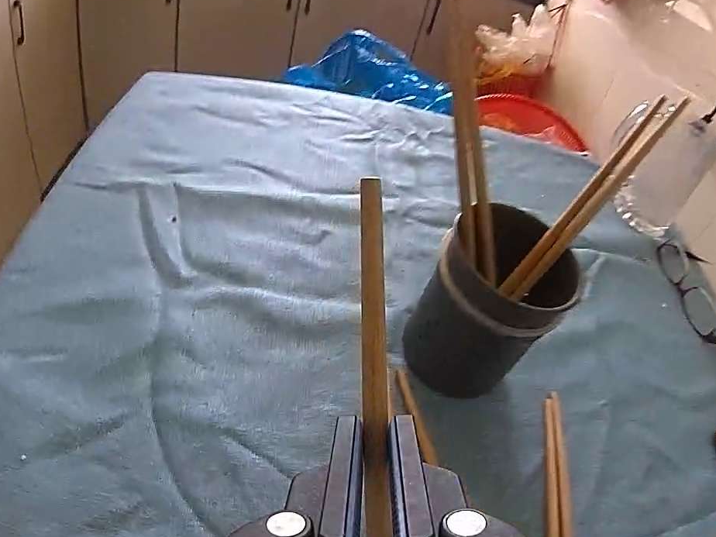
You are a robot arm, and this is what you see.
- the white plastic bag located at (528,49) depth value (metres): 1.05
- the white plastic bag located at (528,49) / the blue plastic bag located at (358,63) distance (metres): 0.52
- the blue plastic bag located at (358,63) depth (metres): 0.83
